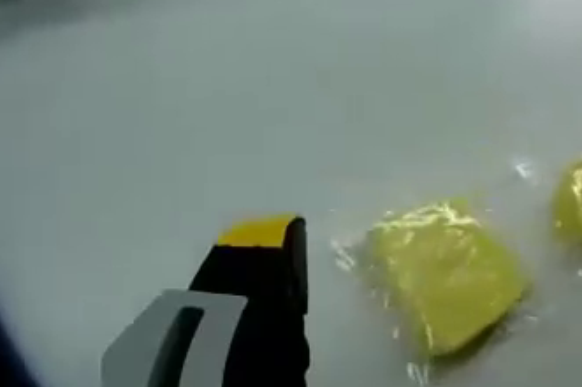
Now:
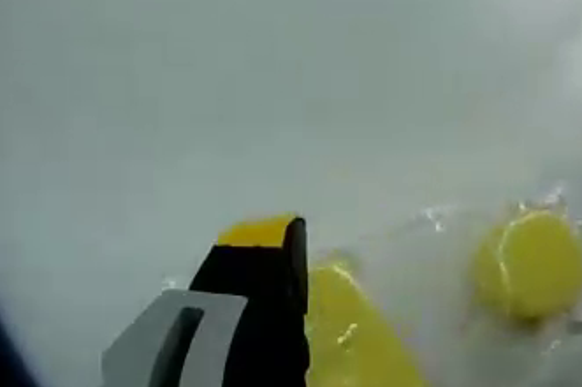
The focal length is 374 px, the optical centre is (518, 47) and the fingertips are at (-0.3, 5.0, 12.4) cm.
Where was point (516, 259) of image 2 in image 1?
out of view
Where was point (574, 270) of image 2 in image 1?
out of view
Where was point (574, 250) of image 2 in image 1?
out of view
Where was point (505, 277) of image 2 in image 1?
[581, 210]
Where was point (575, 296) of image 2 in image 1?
out of view
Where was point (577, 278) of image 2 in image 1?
out of view
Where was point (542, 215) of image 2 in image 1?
out of view
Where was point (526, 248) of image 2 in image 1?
out of view
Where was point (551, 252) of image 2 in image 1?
out of view
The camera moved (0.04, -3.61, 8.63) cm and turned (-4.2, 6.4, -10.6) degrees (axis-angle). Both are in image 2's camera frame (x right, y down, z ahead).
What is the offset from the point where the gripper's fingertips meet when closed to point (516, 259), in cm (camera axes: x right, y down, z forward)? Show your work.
Match in image 1: out of view, so can't triangulate
Estimated depth ≈ 20.8 cm
Right of the camera ≈ -0.2 cm
Down from the camera ≈ 13.3 cm
From the fingertips = (right, down, depth) - fingertips = (-0.2, 13.3, 20.8) - (-0.3, 5.0, 12.4) = (0.1, 8.3, 8.4) cm
Between the fingers? no
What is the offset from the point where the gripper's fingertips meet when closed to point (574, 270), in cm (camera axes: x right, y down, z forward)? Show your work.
Match in image 1: out of view, so can't triangulate
Estimated depth ≈ 22.5 cm
Right of the camera ≈ 3.8 cm
Down from the camera ≈ 15.5 cm
From the fingertips = (right, down, depth) - fingertips = (3.8, 15.5, 22.5) - (-0.3, 5.0, 12.4) = (4.1, 10.5, 10.1) cm
Between the fingers? no
